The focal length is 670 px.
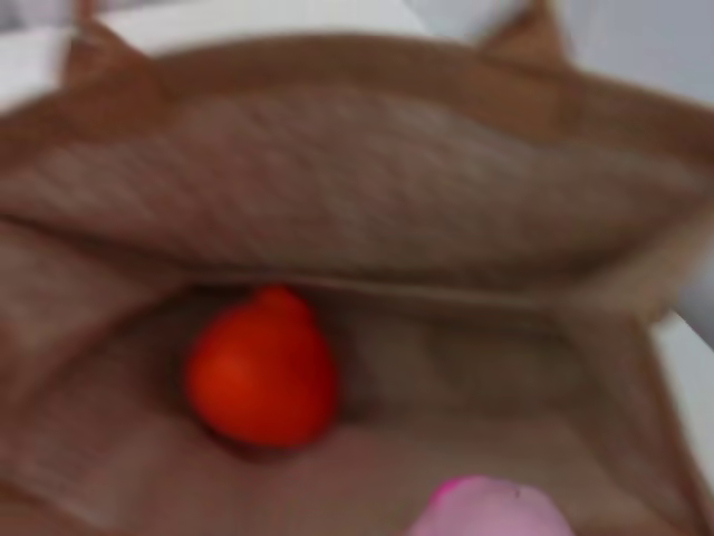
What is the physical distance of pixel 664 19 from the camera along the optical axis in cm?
46.0

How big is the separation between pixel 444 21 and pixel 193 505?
557 millimetres

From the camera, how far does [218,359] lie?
1.255ft

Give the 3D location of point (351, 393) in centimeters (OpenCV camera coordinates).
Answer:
(-0.8, 7.8, 42.2)

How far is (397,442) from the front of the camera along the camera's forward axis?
398 millimetres

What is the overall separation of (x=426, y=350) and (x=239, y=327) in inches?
4.89

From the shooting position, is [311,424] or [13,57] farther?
[13,57]

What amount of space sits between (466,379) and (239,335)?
0.476ft

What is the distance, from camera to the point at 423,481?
14.91 inches

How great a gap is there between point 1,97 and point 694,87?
58.6 centimetres

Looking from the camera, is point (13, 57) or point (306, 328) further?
point (13, 57)

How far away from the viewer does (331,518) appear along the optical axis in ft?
1.182

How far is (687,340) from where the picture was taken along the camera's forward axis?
1.553 ft

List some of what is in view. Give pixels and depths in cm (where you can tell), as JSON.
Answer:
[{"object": "peach", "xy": [491, 508]}, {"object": "handbag", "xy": [368, 178]}, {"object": "orange", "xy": [261, 373], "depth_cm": 37.9}]

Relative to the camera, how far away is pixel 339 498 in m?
0.370

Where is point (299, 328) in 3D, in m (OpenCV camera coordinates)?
(-0.038, 0.035, 0.398)

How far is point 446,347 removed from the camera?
0.438m

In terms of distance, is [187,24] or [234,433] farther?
[187,24]
